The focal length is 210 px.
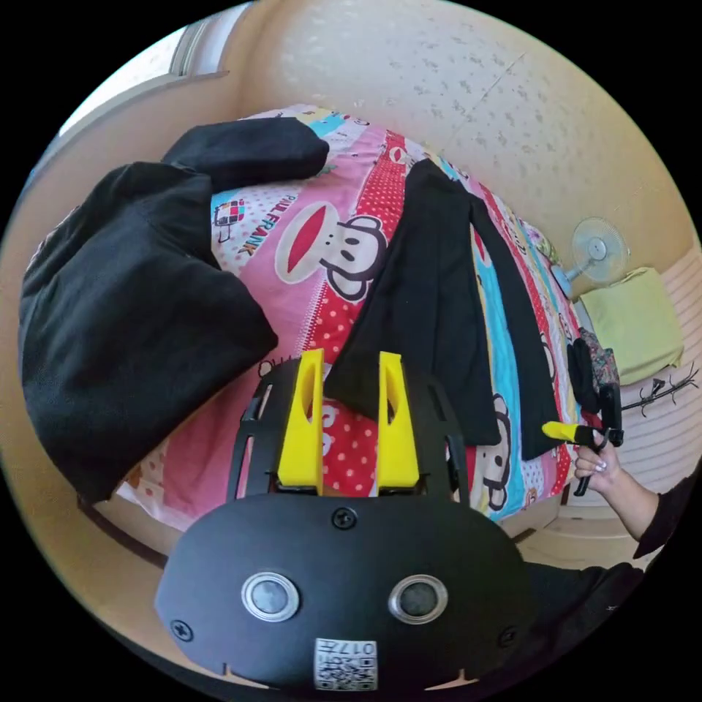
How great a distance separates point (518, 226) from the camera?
1206 mm

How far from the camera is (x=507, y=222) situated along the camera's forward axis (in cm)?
108.1

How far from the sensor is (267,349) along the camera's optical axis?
0.582ft

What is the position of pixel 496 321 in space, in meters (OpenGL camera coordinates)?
(0.418, 0.112, -0.512)

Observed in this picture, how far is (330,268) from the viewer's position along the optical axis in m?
0.36

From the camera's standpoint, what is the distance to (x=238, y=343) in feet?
0.51

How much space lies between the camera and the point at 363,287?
0.37 metres

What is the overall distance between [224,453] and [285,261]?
12.64 inches

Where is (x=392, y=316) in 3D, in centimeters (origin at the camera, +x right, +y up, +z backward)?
(6.6, 7.5, -34.7)

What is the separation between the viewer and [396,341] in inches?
12.99

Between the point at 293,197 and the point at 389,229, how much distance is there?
0.815ft

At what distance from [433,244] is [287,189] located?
401 mm

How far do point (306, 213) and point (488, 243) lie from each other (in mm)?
744

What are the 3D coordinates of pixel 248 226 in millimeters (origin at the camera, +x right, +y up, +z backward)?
(-213, 268, -331)

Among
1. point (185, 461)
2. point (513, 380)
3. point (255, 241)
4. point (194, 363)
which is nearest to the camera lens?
point (194, 363)

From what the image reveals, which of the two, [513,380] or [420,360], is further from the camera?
[513,380]

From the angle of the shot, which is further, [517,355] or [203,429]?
[517,355]

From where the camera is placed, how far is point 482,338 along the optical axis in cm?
40.9

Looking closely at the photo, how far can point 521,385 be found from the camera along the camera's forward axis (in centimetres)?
46.9

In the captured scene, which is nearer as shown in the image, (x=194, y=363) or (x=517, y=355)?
(x=194, y=363)

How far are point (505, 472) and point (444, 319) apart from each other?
357mm

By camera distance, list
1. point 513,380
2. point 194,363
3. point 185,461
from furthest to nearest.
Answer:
point 513,380 > point 185,461 > point 194,363

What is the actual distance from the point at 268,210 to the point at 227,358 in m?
0.39
